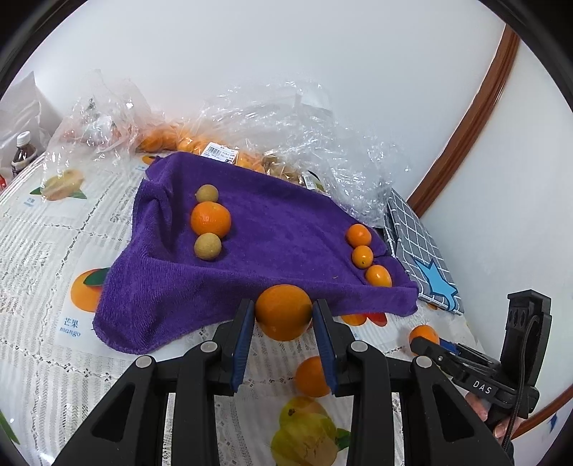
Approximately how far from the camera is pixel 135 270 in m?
0.115

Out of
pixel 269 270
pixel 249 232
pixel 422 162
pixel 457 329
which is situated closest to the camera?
pixel 269 270

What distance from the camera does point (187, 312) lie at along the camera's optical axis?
0.134 metres

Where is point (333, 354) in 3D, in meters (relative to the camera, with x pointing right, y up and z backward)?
(0.019, -0.040, -0.074)

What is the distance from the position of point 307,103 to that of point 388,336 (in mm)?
460

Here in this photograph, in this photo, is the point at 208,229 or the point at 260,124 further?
the point at 260,124

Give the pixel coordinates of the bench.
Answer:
(43, 251)

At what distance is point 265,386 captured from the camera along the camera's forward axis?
131 millimetres

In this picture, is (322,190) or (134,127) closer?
(134,127)

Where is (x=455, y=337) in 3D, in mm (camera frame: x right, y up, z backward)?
(334, -171, -302)

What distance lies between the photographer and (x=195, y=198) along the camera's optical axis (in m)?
0.249

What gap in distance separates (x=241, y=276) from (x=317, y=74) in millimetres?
450

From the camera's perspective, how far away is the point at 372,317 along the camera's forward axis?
0.799 feet

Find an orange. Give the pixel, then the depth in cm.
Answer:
(284, 312), 11.2 cm

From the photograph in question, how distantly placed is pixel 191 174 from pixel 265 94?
0.817 feet

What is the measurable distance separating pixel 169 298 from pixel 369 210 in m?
0.380

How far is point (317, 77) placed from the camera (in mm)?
360

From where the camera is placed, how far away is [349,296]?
0.204 metres

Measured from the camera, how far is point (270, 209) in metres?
0.317
